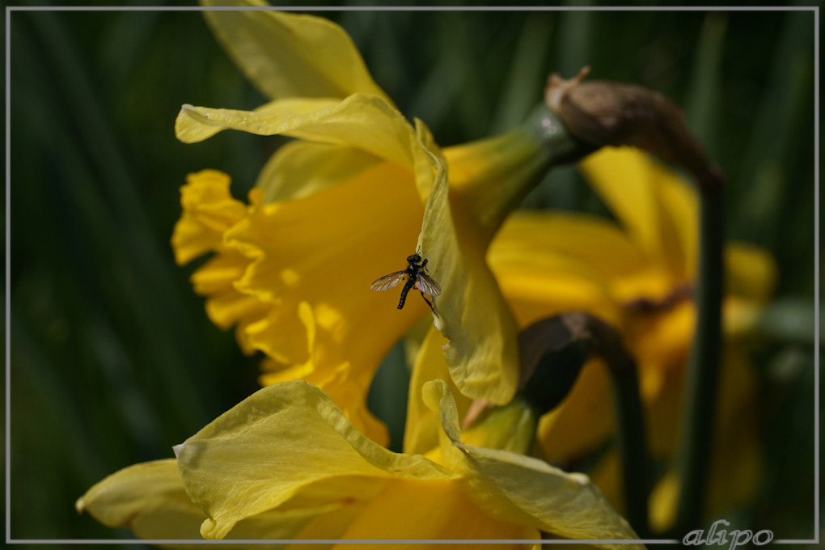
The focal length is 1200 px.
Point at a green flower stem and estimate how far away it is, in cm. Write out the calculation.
Pixel: (703, 360)
Edge pixels: (688, 530), (717, 176)
Span in pixels = sqrt((717 - 688)**2 + (530 - 176)**2) = 355 px
Actual span ~ 5.6 cm
Depth = focal length * actual span / span in pixels = 1200 * 5.6 / 355 = 18.9 cm
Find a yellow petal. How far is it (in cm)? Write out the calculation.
Pixel: (282, 455)
Edge pixels: (180, 467), (453, 475)
Span in pixels = sqrt((453 - 180)**2 + (475 - 467)**2) = 273 px
Actual span ~ 3.2 cm
Depth = focal length * actual span / span in pixels = 1200 * 3.2 / 273 = 14.1 cm
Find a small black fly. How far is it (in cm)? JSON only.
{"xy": [412, 281], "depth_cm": 15.3}
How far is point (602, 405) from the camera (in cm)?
21.5
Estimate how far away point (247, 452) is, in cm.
14.2
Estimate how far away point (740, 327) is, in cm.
22.5
